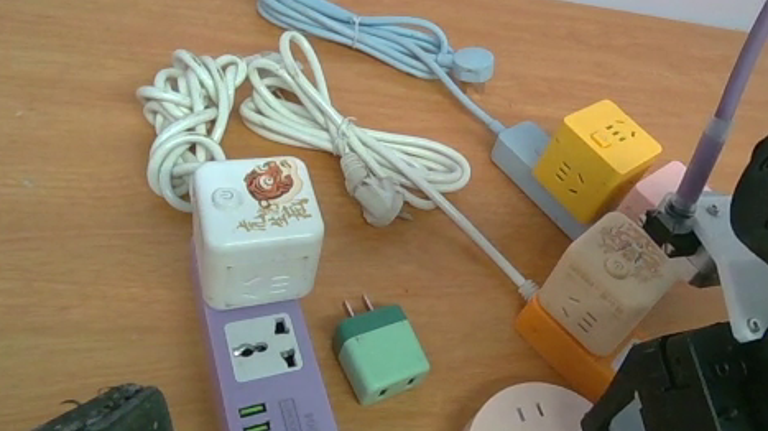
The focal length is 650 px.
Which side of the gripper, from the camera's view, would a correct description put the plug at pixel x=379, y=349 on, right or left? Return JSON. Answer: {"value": "left"}
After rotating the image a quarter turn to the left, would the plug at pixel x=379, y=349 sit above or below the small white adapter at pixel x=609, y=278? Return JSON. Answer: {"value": "below"}
